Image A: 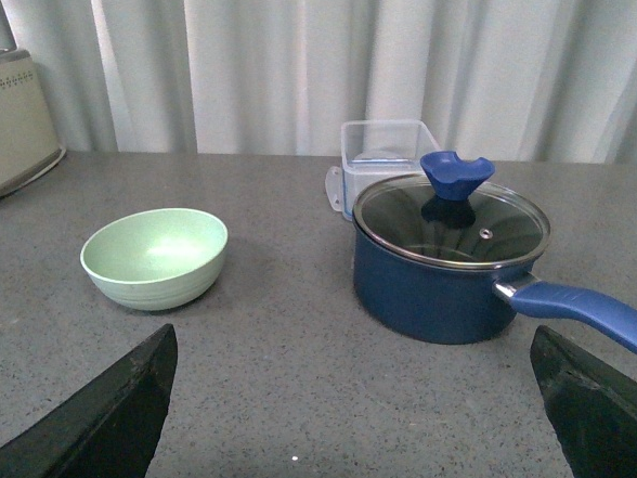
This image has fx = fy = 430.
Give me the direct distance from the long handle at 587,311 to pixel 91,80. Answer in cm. 80.3 cm or so.
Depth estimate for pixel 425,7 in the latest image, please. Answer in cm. It's 63.0 cm away.
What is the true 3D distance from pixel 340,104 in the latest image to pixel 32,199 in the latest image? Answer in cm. Roughly 49.5 cm.
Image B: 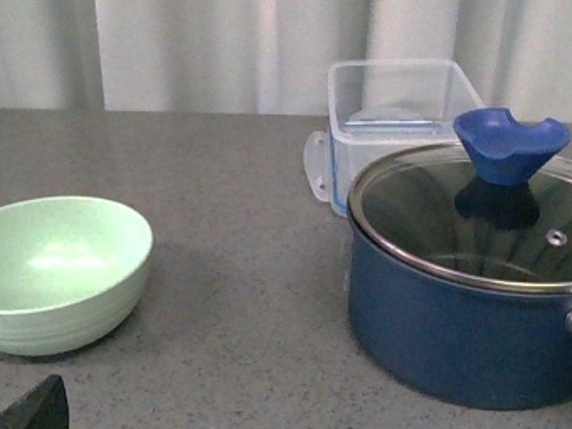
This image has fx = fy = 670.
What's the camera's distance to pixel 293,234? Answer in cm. Its depth is about 53.0 cm.
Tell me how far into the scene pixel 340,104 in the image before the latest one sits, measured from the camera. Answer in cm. 71.8 cm from the camera.
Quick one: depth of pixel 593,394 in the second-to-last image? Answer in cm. It's roughly 8.1 cm from the lens.
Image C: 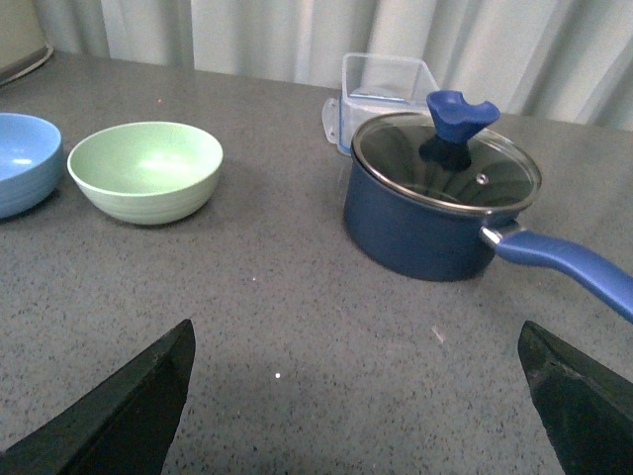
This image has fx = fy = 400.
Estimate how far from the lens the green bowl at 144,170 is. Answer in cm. Somewhere near 41.6 cm.
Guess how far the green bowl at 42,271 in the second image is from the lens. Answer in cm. Estimated at 45.9 cm.
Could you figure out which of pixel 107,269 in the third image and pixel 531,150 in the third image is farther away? It would be pixel 531,150 in the third image.
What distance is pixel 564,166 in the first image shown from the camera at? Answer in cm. It's about 72.8 cm away.
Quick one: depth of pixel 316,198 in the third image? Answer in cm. It's roughly 43.5 cm from the lens.
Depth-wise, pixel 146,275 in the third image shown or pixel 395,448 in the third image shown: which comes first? Pixel 395,448 in the third image shown, by the look of it.
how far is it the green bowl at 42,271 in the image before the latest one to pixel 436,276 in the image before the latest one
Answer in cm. Just about 27.6 cm.
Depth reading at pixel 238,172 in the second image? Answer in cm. Close to 63.4 cm.
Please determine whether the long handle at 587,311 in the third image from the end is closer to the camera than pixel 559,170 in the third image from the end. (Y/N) Y.
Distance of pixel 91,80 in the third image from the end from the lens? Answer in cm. Roughly 74.1 cm.
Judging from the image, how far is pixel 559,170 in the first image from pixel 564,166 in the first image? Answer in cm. Looks like 2.3 cm.
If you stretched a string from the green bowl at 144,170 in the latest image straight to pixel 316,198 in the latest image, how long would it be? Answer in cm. Roughly 18.6 cm in a straight line.
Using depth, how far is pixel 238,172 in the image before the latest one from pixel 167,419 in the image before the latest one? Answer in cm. Close to 31.7 cm.
